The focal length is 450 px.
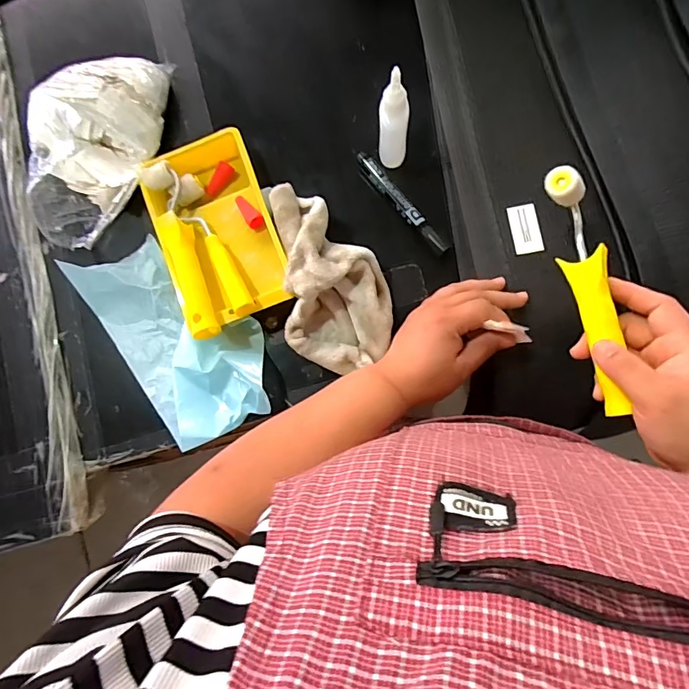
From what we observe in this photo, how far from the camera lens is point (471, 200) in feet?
1.543

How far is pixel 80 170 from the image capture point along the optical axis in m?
0.506

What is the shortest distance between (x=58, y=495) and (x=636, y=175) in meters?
0.654

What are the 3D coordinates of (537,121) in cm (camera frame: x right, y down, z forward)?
(19.6, -22.7, 46.2)

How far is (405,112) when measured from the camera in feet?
1.421

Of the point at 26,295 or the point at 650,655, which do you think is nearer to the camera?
the point at 650,655

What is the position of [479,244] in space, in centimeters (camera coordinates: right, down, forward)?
(13.7, -10.2, 46.1)

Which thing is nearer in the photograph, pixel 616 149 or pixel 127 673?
pixel 127 673

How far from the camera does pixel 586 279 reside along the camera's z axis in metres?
0.361

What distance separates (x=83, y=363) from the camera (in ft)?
1.633

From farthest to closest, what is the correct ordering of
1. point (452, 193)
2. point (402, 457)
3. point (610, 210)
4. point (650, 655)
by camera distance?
point (452, 193) > point (610, 210) > point (402, 457) > point (650, 655)

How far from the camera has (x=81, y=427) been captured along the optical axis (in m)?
0.487

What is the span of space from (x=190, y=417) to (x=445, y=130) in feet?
1.324

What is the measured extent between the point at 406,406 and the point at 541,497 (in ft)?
0.635

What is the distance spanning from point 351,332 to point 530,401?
0.185 metres

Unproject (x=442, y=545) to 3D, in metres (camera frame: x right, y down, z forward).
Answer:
(0.042, 0.087, 0.196)

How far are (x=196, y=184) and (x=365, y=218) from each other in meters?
0.188

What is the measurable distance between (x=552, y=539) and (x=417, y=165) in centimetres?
41.2

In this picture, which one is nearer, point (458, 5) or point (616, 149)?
point (616, 149)

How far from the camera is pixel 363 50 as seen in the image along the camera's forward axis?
527 millimetres

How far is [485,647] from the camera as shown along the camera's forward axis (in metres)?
0.157

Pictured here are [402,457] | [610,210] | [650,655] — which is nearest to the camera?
[650,655]

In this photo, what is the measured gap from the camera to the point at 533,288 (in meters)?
0.434
